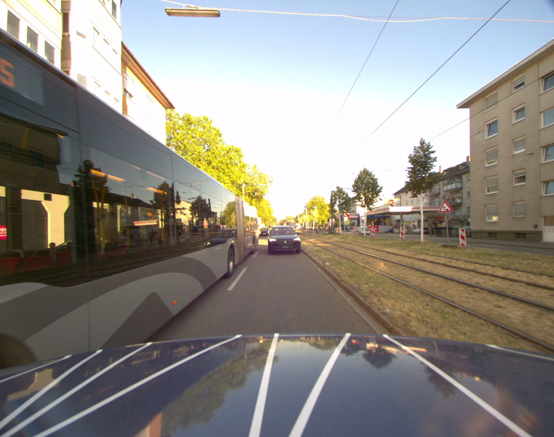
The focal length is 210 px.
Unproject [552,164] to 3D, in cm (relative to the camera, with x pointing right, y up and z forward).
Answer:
(2060, 400, 1601)

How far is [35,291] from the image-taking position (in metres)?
2.69

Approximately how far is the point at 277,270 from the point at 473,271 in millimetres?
6792

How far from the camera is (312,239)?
25.7 m

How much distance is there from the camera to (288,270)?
25.9 ft

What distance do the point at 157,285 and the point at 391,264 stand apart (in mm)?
8412

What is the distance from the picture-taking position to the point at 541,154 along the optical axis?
55.3 ft

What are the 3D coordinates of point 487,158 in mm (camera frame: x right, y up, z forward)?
(20537, 5801, 20974)

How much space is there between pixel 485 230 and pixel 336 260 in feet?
69.9

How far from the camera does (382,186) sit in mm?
24476

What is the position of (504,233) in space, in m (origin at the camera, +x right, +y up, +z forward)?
(20.63, -1.38, 19.18)

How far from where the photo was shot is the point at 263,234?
3698 cm

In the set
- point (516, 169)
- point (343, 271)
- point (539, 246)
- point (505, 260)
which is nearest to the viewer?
point (343, 271)

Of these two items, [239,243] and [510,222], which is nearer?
[239,243]

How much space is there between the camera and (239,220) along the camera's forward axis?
8411 millimetres

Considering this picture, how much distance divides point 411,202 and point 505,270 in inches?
2292

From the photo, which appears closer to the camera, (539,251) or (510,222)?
(539,251)

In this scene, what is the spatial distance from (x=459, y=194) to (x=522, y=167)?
94.4 feet

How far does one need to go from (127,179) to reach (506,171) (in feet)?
91.8

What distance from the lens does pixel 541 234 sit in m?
16.5

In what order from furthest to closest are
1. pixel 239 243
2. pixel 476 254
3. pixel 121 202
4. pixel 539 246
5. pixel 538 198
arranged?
pixel 538 198 > pixel 539 246 > pixel 476 254 > pixel 239 243 > pixel 121 202

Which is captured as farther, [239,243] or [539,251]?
[539,251]

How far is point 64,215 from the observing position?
160cm
